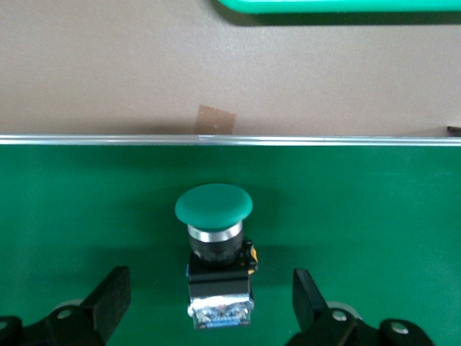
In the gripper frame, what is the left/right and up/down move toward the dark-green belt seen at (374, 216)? Right by 3.8 inches, up by 1.3 inches
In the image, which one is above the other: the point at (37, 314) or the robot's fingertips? The robot's fingertips
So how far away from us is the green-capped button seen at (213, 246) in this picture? 5.6 inches
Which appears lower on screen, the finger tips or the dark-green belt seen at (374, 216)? The finger tips
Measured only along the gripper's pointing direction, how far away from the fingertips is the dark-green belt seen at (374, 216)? 0.3 inches
